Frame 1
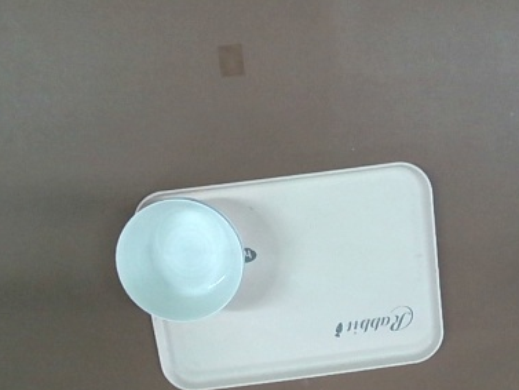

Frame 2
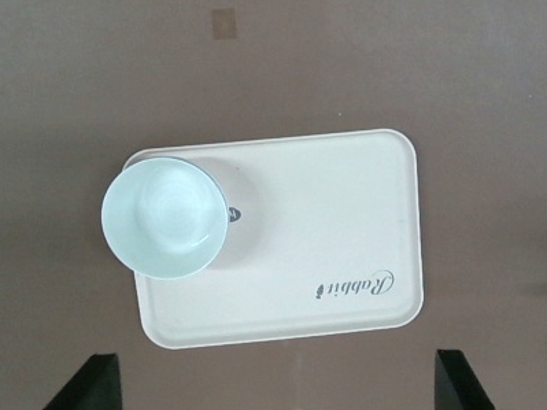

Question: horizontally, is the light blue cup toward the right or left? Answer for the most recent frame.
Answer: left

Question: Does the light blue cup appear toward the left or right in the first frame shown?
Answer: left

